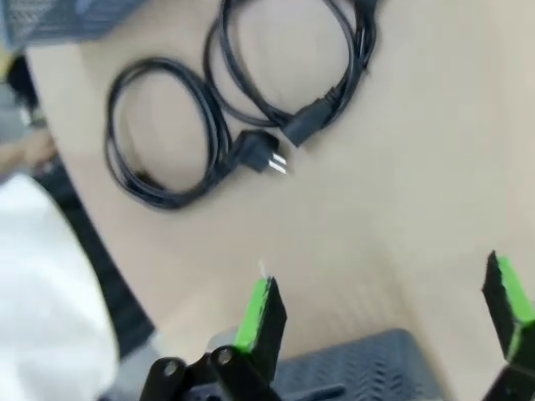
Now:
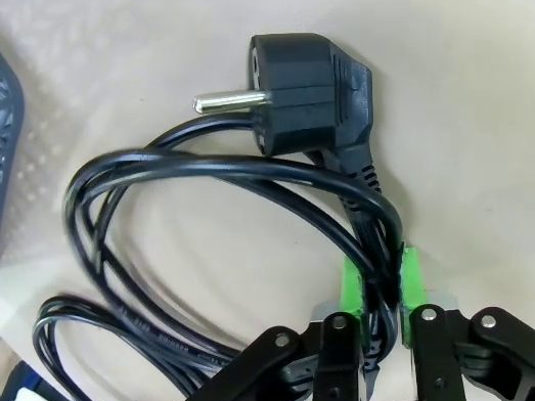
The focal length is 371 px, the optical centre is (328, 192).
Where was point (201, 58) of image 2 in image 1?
out of view
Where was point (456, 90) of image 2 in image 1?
[415, 1]
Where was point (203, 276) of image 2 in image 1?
[269, 55]
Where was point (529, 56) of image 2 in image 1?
out of view
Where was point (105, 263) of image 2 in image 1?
[214, 37]
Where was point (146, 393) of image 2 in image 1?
[165, 155]
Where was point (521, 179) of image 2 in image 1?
[435, 46]
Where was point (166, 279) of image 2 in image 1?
[246, 54]
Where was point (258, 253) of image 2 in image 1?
[306, 47]
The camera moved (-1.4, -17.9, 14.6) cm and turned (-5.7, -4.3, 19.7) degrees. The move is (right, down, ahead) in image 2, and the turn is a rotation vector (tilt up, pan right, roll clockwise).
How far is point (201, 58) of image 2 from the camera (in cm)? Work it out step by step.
Same point in image 1: out of view, so can't triangulate
Depth by eye ~ 12.9 cm
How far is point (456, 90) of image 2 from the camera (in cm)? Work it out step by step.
Same point in image 1: (415, 1)
Lens distortion: too large to triangulate
Depth by eye ~ 12.3 cm
